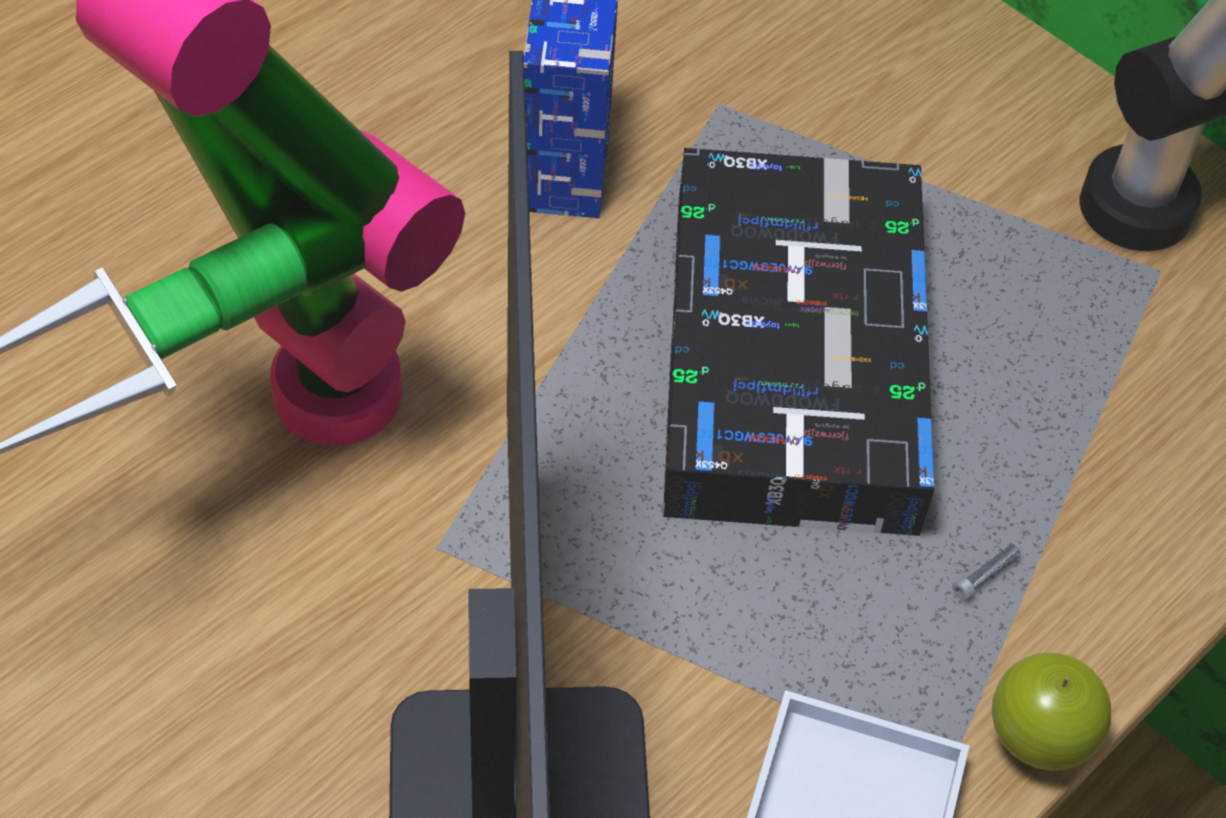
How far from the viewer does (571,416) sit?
5.046 feet

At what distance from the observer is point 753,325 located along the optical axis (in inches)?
59.74

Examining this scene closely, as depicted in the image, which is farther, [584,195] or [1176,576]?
[584,195]

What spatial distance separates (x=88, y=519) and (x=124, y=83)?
17.00 inches

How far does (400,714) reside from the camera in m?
1.377

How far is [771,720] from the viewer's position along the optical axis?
4.587 feet

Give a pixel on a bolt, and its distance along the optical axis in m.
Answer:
(984, 573), 1.459 m

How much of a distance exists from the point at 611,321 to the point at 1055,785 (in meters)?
0.487

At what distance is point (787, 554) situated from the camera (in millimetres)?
1476

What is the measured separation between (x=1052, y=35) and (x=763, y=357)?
500 mm

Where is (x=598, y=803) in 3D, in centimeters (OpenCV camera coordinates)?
(-1.0, 25.8, 134.6)

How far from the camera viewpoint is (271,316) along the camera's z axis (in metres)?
1.446

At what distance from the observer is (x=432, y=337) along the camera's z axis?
1576 mm

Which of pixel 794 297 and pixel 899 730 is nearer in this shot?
pixel 899 730

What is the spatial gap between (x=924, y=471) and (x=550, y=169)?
39.0 cm

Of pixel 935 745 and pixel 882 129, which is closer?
pixel 935 745

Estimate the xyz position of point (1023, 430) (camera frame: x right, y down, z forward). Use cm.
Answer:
(30.9, 1.6, 154.9)

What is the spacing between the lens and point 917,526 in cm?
147.9
